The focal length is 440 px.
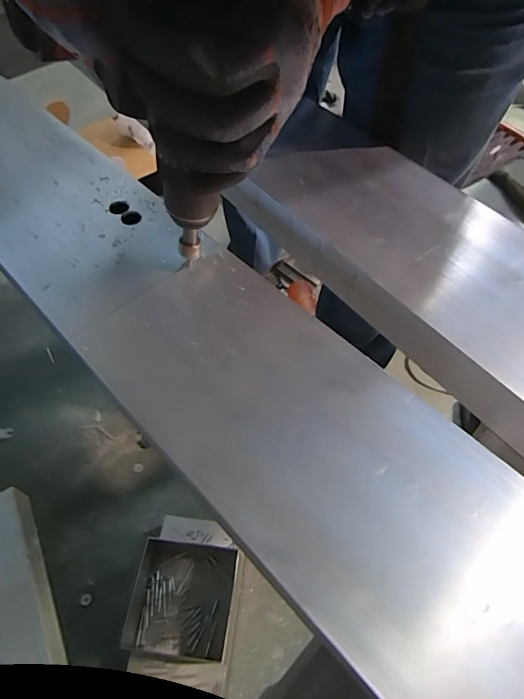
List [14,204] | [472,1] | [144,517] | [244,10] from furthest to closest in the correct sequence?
[144,517], [14,204], [472,1], [244,10]

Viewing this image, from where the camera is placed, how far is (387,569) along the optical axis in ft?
0.81

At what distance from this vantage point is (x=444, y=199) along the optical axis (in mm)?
411

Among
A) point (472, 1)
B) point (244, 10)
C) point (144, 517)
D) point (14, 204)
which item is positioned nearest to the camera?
point (244, 10)

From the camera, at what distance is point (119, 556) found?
0.79 m

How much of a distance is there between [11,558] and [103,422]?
27.24 inches

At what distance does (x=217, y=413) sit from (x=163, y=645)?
0.58 meters

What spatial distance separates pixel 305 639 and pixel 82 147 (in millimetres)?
795

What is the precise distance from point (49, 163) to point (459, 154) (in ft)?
1.41

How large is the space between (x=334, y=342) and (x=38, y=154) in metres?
0.37

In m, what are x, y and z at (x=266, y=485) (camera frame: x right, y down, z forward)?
(0.003, 0.085, 0.274)

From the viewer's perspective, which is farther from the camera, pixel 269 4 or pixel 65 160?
pixel 65 160

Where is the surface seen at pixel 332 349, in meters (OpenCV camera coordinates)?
(0.053, 0.000, 0.326)

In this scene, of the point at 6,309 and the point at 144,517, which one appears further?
the point at 6,309

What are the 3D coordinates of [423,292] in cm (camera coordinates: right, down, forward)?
(13.0, -4.6, 35.4)

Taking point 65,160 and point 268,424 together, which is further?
point 65,160

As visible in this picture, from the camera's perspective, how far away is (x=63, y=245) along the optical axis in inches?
15.23

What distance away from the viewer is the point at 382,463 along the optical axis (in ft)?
0.91

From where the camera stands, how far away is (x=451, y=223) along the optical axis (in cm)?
39.6

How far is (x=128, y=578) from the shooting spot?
30.66 inches

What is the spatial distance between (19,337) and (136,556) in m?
0.61

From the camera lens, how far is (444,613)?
242 mm

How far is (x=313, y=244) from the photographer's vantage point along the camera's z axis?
401mm
